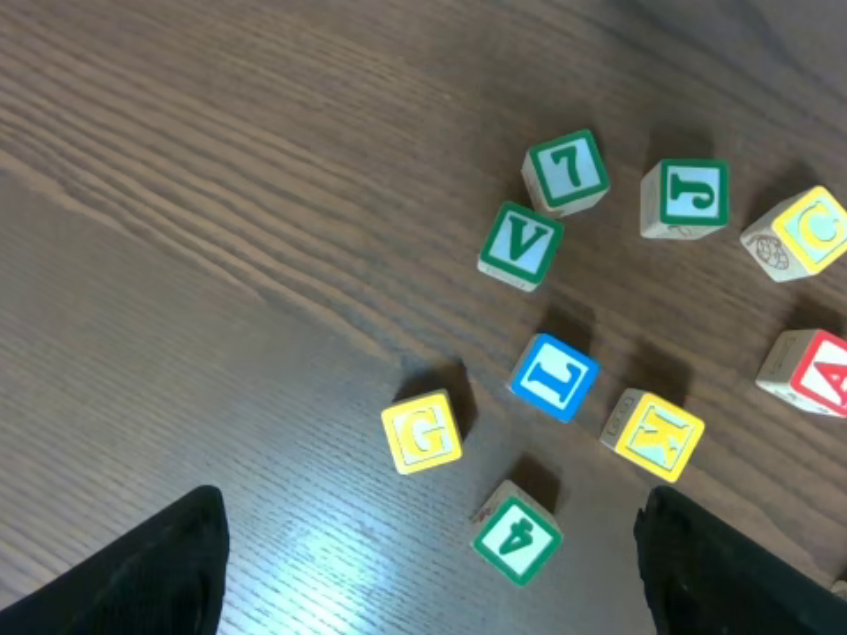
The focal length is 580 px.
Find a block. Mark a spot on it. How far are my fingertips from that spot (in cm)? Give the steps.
Where the fingertips would meet: pixel (421, 521), depth ≈ 9.5 cm
Block: pixel (816, 369), depth ≈ 24.6 cm
Ahead = object depth − fingertip depth = 24.6 − 9.5 = 15.1 cm
Right of the fingertips ≈ 16.9 cm
Down from the fingertips ≈ -1.2 cm
Straight-line distance = √(ahead² + right² + down²) = √(15.1² + 16.9² + (-1.2)²) = 22.7 cm
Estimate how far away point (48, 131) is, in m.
0.31
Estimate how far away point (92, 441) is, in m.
0.29
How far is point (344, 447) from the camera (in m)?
0.29
